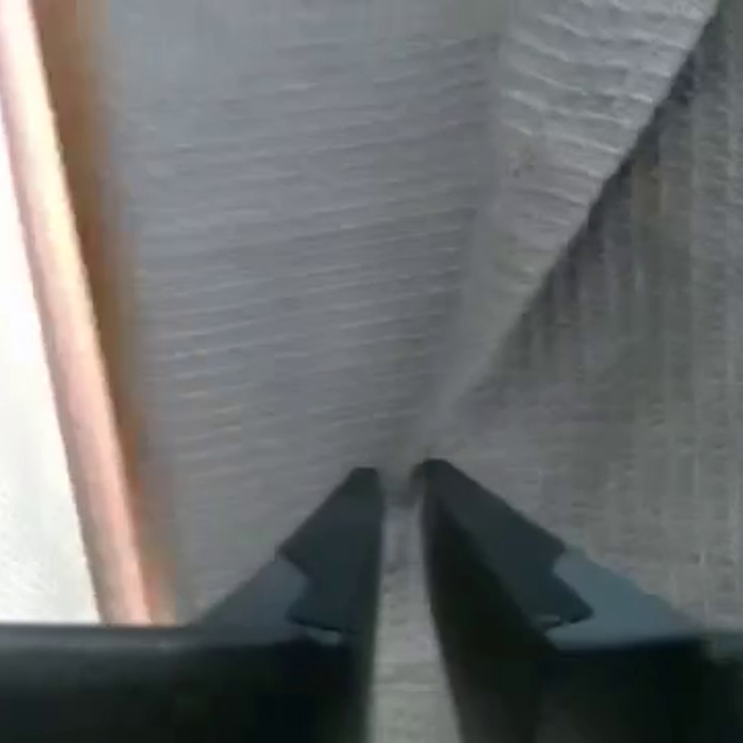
Seen from my wrist camera, is the towel at 407,438 above or below my line, and how far (millimetres)?
Answer:
3 millimetres up
Find the distance between the towel at 407,438 and the camera.
1: 123 millimetres
2: 250 millimetres
3: 61 millimetres
Answer:
1
